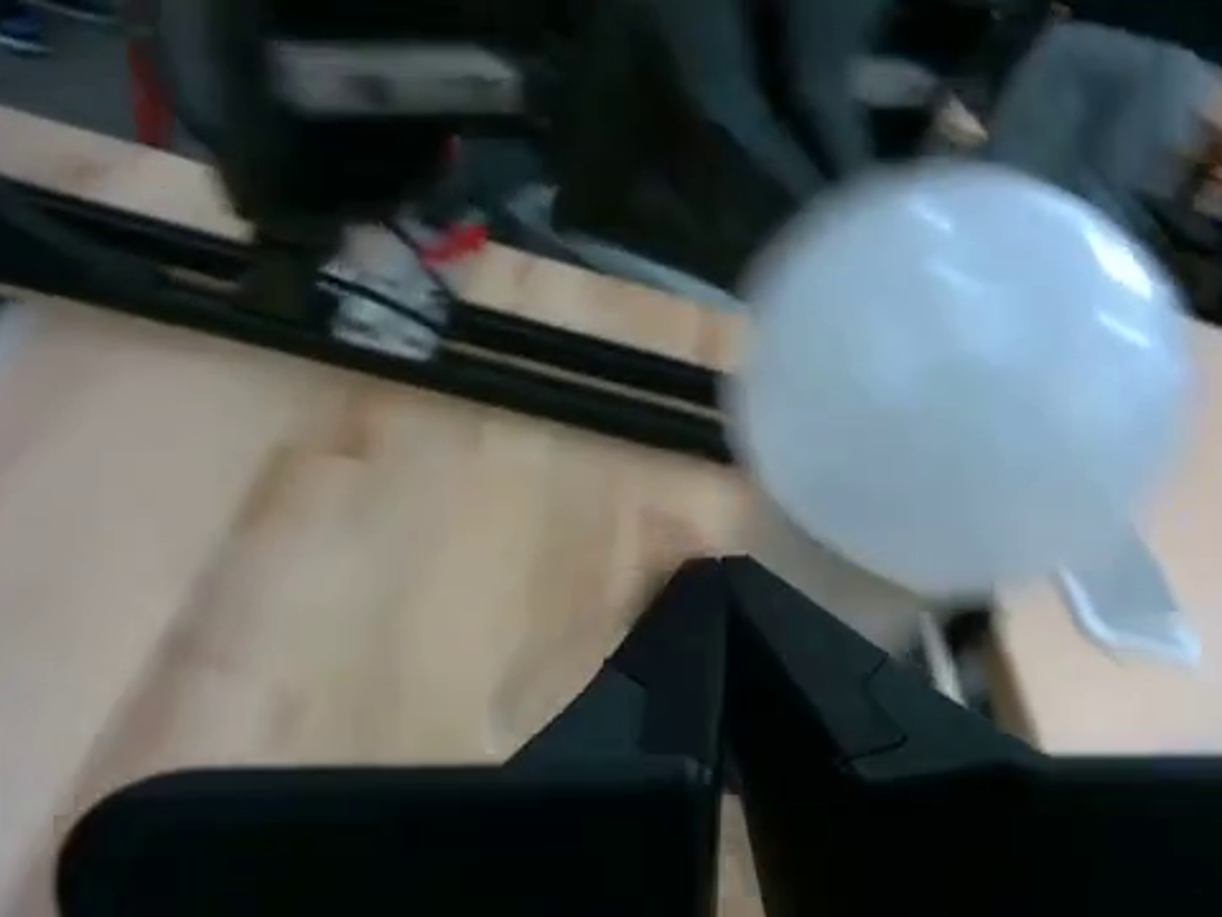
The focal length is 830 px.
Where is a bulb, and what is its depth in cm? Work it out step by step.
Pixel: (955, 393)
Edges: (859, 565), (1048, 187)
Apparent size = sqrt((1048 - 859)^2 + (565 - 187)^2) = 423 px
Physical size ≈ 5.7 cm
Depth = focal length * physical size / apparent size = 830 * 5.7 / 423 = 11.2 cm
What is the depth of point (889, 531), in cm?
11.0
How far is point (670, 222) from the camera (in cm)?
17.7
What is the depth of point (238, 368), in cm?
45.2
